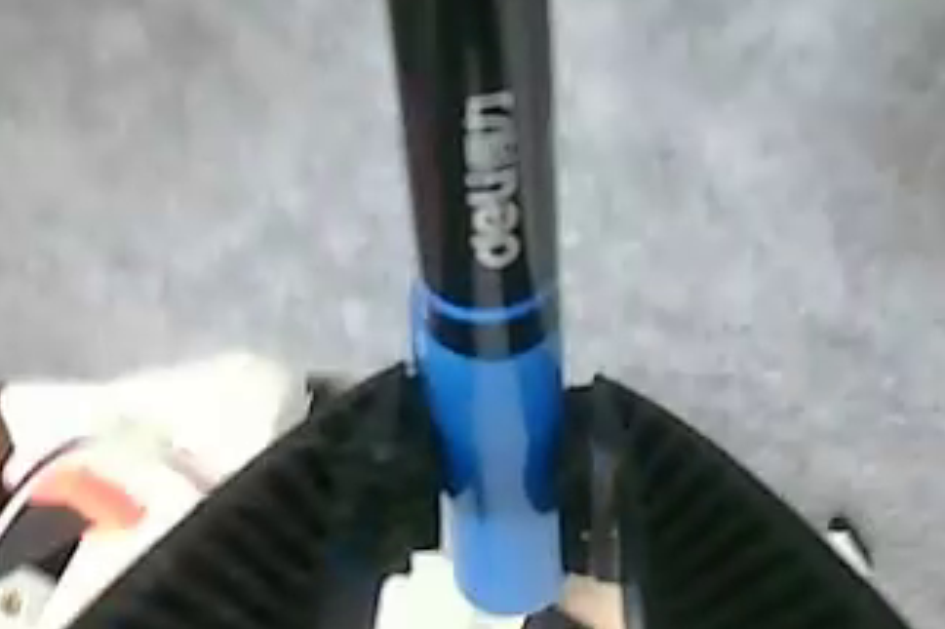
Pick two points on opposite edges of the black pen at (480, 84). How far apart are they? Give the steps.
True span ≈ 1.2 cm
Edges: (400, 87), (552, 82)
Span in pixels = √((552 − 400)² + (87 − 82)²) = 152 px
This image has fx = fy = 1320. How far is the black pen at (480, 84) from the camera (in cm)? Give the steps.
Distance = focal length × true span ÷ span in pixels = 1320 × 1.2 ÷ 152 = 10.4 cm
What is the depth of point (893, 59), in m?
0.131
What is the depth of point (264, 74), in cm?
16.1
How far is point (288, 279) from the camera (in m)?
0.195
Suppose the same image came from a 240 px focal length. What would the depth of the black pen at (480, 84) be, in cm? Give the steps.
Distance = focal length × true span ÷ span in pixels = 240 × 1.2 ÷ 152 = 1.9 cm
